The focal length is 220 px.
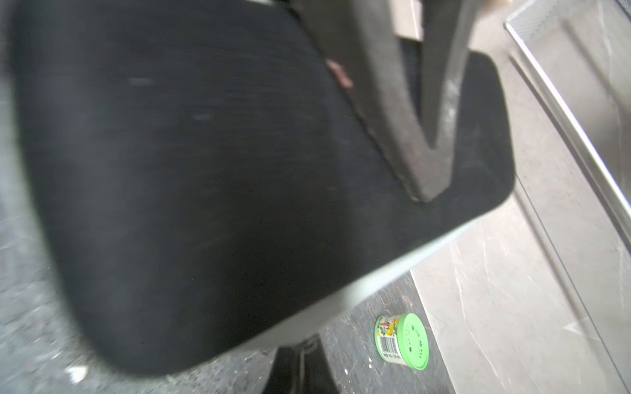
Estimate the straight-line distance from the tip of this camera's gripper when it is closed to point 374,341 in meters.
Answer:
0.313

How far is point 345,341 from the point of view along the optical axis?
309 mm

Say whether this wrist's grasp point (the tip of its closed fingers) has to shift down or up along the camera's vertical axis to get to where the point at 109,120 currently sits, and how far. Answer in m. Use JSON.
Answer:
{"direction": "up", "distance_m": 0.064}

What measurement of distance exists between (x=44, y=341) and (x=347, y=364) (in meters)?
0.305

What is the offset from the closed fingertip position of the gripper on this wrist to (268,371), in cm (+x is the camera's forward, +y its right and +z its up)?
(14.0, -3.8, -12.3)

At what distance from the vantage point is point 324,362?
2.65 inches

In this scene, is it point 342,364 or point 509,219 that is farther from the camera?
point 509,219

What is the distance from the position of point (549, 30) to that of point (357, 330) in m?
0.498

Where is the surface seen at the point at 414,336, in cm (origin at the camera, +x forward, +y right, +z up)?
(32.5, 16.4, -19.2)

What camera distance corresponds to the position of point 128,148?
4.3 centimetres

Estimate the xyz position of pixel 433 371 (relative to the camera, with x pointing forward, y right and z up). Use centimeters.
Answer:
(41.1, 24.2, -30.2)

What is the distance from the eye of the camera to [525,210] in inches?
14.09

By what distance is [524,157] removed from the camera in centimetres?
35.7

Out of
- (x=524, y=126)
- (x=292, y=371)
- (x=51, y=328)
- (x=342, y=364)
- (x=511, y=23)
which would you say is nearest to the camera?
(x=292, y=371)

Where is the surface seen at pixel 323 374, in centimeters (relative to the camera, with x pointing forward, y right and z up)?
(6.2, 0.6, -4.7)

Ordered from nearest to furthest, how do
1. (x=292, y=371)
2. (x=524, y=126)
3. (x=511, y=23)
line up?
1. (x=292, y=371)
2. (x=511, y=23)
3. (x=524, y=126)

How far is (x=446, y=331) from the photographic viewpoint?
448mm

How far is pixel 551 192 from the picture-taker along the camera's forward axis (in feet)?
1.108

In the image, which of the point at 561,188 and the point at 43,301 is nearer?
the point at 43,301

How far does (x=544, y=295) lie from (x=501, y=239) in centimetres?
9.1

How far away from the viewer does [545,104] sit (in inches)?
13.20

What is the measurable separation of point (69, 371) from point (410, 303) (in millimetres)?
474

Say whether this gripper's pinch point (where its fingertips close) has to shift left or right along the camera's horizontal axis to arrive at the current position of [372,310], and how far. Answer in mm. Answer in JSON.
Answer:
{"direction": "right", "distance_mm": 113}

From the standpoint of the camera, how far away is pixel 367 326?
345 millimetres

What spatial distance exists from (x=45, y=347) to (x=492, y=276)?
22.44 inches

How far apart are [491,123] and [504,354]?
1.597 ft

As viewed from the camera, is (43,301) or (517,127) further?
(517,127)
